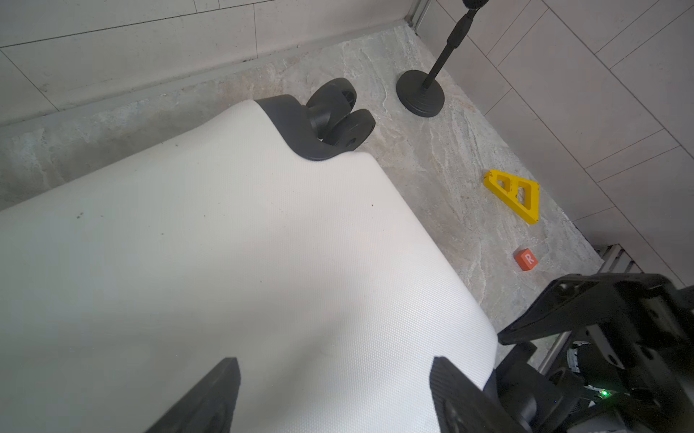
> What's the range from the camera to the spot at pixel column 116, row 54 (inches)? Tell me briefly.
Roughly 14.7 inches from the viewpoint.
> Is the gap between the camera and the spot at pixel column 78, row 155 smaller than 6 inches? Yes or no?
No
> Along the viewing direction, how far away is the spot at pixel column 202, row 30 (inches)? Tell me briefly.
I'd estimate 16.2 inches.
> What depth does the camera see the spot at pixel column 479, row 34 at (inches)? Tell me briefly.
About 22.8 inches.
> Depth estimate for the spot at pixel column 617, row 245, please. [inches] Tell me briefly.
Close to 21.8 inches.
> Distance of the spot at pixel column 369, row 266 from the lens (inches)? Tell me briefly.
It's roughly 7.1 inches from the lens.
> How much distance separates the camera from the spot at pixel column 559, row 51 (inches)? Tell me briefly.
Roughly 19.3 inches.
